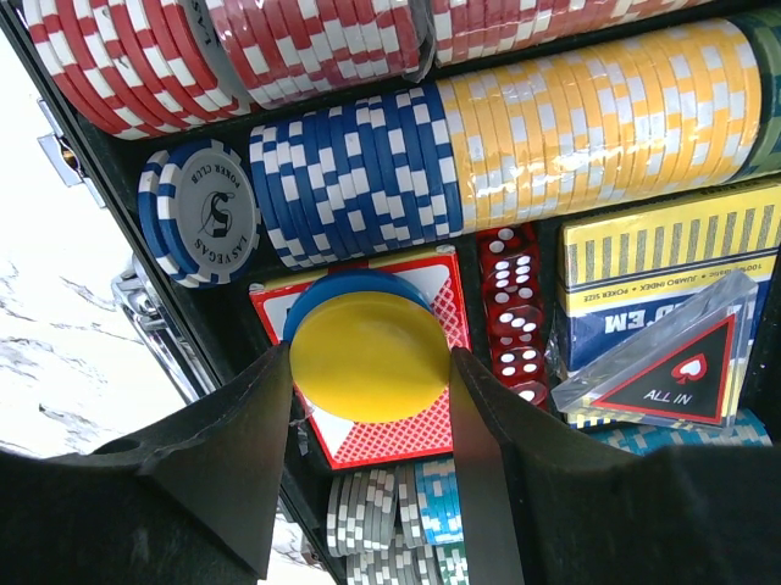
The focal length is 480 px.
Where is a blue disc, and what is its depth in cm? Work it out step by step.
Pixel: (424, 188)
Edge pixels: (404, 90), (435, 240)
Size in pixels = √((435 - 404)² + (240 - 90)²) = 153 px
Real size ≈ 3.7 cm
Depth = focal length · real size / size in pixels = 480 · 3.7 / 153 = 11.6 cm
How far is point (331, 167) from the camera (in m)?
0.11
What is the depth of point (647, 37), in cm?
10.7
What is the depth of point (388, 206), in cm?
11.3
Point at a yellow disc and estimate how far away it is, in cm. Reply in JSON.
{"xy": [370, 354], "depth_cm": 14.1}
